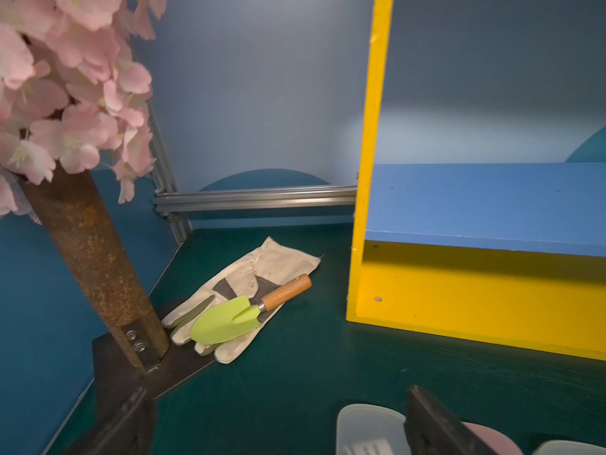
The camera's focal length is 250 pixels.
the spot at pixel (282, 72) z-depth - 0.467 meters.
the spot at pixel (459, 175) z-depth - 0.371 meters.
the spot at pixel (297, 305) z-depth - 0.387 meters.
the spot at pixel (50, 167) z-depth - 0.135 meters.
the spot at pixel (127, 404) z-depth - 0.075 meters.
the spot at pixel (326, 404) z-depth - 0.275 meters.
